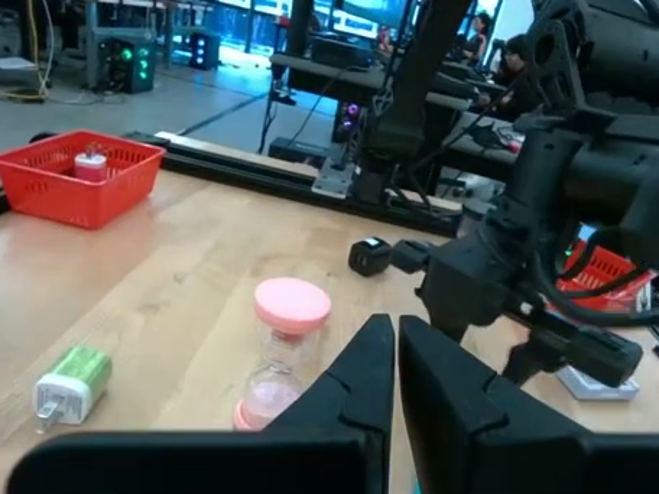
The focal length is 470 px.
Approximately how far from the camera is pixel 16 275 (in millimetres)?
397

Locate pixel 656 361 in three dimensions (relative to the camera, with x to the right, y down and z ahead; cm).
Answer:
(34.8, 12.2, 47.7)

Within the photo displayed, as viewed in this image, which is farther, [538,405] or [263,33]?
[263,33]

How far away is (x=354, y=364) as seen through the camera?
0.257ft

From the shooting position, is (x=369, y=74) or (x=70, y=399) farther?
(x=369, y=74)

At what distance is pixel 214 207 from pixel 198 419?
13.68 inches

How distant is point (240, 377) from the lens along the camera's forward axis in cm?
34.1

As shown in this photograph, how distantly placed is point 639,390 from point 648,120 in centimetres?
30.5

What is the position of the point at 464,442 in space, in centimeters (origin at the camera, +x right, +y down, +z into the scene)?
(1.8, 2.6, 6.1)

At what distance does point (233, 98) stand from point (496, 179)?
454.0 cm

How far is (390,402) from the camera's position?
2.65 inches

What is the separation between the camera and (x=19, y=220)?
47.5 centimetres

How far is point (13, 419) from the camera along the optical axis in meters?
0.275

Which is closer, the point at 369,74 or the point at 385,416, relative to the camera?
the point at 385,416

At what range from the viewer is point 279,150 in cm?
335.9

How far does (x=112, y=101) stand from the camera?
165.64 inches

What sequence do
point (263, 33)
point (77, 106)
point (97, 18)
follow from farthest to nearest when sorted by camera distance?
point (263, 33)
point (97, 18)
point (77, 106)

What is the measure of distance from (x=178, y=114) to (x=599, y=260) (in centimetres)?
422.1

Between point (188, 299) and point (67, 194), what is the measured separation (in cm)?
17.0

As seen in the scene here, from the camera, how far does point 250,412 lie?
0.962 feet

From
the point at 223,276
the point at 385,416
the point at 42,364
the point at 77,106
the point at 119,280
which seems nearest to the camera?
the point at 385,416

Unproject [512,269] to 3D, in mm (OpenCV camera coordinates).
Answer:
(108, 13, 271)

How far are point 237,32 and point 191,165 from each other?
16.596 feet
